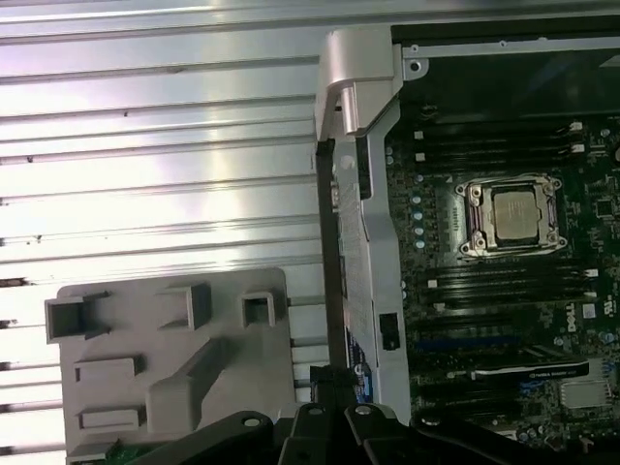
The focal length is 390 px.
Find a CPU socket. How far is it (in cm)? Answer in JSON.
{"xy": [511, 210], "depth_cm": 35.5}
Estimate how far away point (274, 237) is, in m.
0.375
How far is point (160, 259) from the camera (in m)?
0.372
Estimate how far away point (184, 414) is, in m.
0.225
